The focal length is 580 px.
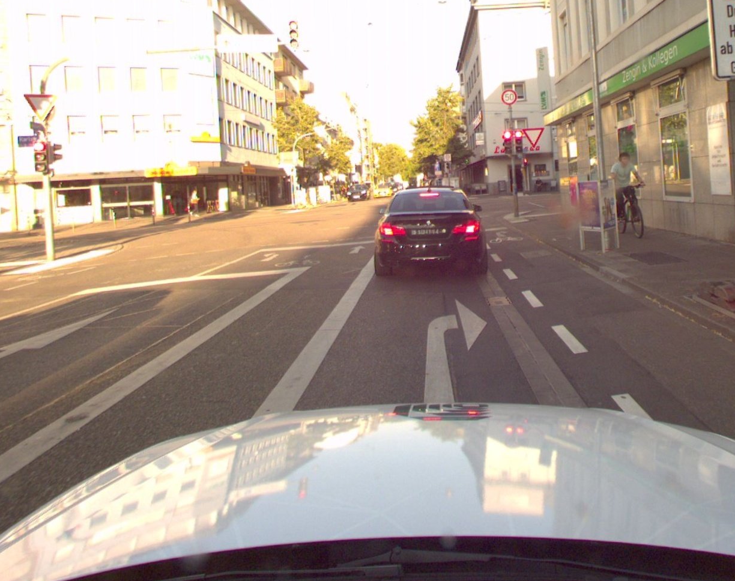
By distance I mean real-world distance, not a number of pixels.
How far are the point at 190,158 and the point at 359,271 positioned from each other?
104 feet

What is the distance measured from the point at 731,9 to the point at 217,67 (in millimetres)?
40753

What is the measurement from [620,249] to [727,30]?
5.71 metres

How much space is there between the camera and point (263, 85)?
5212cm

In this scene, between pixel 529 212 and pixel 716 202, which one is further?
pixel 529 212

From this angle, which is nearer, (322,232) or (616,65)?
(616,65)

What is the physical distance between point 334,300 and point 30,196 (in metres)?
35.1

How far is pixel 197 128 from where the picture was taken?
39.2 meters

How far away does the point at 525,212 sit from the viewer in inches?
876

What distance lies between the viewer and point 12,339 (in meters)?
7.05

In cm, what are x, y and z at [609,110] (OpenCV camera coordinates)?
(664, -481, 1477)

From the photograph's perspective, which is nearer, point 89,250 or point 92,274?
point 92,274

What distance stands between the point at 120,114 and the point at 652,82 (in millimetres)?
34454

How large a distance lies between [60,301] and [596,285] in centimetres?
797

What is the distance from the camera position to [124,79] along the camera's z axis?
3718 centimetres

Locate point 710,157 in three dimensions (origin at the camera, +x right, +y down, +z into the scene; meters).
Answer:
(6.15, -2.29, 9.58)

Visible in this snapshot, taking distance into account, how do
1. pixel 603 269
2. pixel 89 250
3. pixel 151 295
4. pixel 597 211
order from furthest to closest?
pixel 89 250, pixel 597 211, pixel 151 295, pixel 603 269

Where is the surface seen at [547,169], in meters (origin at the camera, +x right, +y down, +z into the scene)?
(15.57, -10.09, 47.75)

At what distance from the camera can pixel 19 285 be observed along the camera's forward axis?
12661mm

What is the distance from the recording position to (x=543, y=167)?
47.8 metres

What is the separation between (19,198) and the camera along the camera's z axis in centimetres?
3669

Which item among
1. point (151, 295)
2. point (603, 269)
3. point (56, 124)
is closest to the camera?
point (603, 269)

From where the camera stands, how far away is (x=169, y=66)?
124ft
